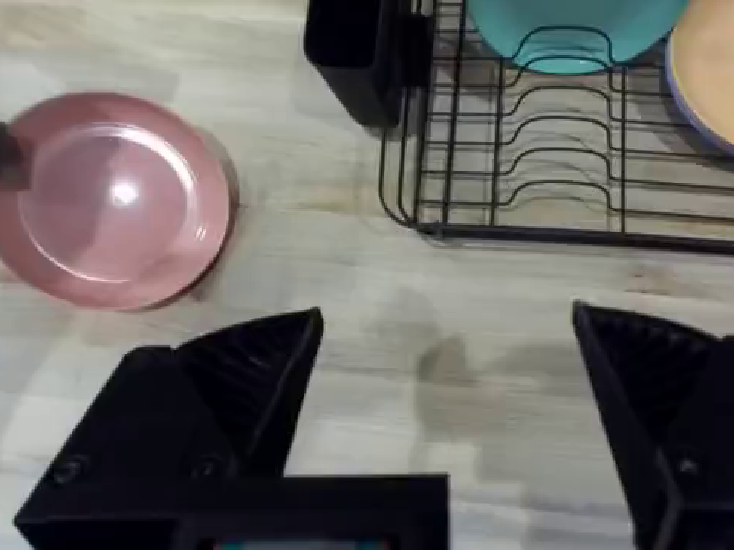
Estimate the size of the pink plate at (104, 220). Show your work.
Physical size ≈ 18.2 cm
Edges: (57, 296), (158, 108)
Size in pixels = √((158 - 57)² + (296 - 108)²) = 213 px
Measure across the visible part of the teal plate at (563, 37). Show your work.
Physical size ≈ 15.0 cm
Edges: (483, 37), (662, 37)
Size in pixels = 662 - 483 = 179 px
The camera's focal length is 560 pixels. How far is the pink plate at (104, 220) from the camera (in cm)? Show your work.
Depth = focal length × physical size / size in pixels = 560 × 18.2 / 213 = 47.8 cm
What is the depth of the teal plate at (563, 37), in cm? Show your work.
Depth = focal length × physical size / size in pixels = 560 × 15.0 / 179 = 46.9 cm
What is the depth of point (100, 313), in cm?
48.7
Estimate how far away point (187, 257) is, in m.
0.491
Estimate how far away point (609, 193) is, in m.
0.487
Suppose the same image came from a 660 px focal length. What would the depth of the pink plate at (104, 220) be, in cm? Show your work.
Depth = focal length × physical size / size in pixels = 660 × 18.2 / 213 = 56.4 cm
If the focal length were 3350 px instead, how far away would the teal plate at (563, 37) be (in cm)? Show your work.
Depth = focal length × physical size / size in pixels = 3350 × 15.0 / 179 = 280.7 cm
